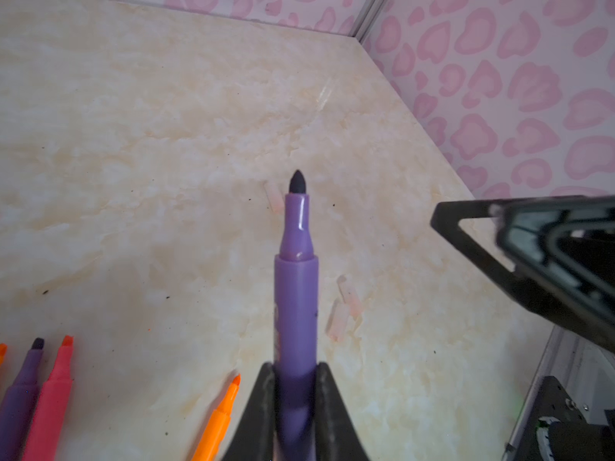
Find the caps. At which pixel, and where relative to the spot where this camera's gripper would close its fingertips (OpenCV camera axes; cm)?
(349, 297), offset (5.3, 2.1, 20.8)

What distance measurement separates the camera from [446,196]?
0.508 metres

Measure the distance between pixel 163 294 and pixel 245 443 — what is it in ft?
0.643

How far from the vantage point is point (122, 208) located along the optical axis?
0.231 meters

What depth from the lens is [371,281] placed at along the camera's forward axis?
331mm

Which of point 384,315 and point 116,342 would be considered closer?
point 116,342

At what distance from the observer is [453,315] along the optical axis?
0.373 meters

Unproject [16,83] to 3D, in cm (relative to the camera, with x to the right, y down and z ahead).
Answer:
(-28.3, -13.4, 23.4)

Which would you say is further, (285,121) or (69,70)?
(285,121)

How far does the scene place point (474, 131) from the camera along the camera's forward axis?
57.8 centimetres

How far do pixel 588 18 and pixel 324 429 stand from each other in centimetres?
66.9

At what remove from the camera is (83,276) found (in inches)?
7.72

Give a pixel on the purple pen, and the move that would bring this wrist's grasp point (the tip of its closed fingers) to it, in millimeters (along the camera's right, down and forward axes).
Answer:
(296,287), offset (3, -35, -19)

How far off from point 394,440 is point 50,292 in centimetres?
32.3

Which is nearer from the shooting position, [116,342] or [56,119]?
[116,342]

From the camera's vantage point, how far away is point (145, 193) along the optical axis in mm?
247

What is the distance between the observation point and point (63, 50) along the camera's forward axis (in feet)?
0.893

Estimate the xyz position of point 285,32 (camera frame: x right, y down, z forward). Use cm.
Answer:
(-4.6, -36.7, 50.9)

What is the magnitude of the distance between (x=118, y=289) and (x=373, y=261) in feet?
0.925
